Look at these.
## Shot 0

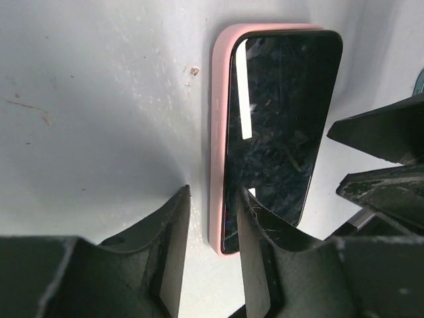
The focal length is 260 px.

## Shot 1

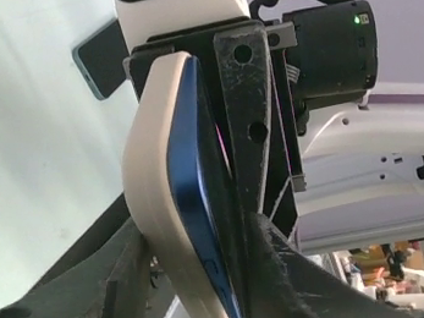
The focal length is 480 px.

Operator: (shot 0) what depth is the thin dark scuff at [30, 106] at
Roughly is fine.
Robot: It's roughly 92mm from the lens.
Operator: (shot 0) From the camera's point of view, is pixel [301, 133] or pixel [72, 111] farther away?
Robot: That's pixel [301, 133].
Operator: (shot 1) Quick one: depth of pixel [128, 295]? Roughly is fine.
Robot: Somewhere near 102mm.
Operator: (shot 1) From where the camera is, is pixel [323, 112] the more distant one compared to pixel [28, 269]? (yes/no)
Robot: no
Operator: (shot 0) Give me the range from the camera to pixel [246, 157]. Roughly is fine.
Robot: Somewhere near 149mm.
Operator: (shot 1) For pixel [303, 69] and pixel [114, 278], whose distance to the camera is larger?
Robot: Pixel [303, 69], by depth.
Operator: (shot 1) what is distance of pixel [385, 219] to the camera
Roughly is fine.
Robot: It's about 888mm away.
